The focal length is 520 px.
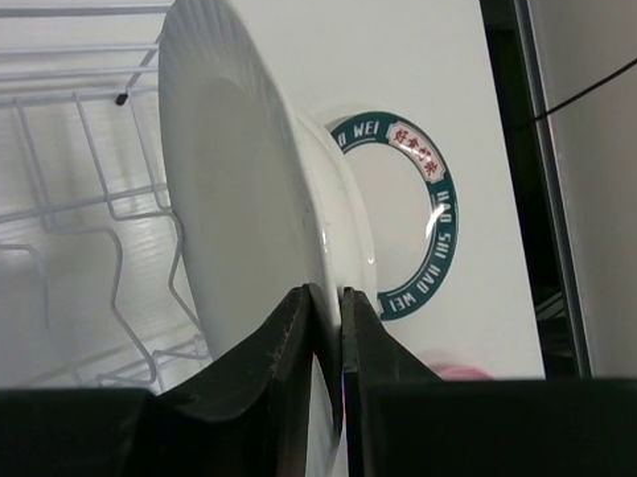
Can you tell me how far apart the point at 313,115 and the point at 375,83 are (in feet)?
0.25

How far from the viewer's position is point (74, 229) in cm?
31.8

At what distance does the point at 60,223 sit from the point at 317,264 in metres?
0.23

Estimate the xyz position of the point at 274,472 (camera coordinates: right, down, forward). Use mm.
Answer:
(-6, 30, 67)

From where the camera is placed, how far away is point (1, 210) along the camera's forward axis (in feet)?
0.98

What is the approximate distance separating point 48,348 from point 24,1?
7.92 inches

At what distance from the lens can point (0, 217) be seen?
298 millimetres

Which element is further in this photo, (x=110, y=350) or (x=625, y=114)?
(x=625, y=114)

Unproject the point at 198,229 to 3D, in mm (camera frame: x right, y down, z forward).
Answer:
(-56, -4, 246)

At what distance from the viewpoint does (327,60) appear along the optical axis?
427 mm

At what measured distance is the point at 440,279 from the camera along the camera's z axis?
18.90 inches

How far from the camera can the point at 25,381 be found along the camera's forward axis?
12.02 inches

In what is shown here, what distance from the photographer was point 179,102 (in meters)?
0.23

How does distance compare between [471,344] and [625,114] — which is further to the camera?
[625,114]

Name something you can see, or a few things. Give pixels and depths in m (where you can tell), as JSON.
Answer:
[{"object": "teal-rimmed plate", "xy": [415, 213], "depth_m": 0.476}, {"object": "plain white plate", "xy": [227, 181], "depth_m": 0.233}, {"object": "cable", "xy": [624, 70]}, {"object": "white wire dish rack", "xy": [42, 168]}]

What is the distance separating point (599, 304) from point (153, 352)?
675mm

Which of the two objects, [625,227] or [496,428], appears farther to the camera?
[625,227]

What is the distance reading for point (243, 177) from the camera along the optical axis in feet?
0.75
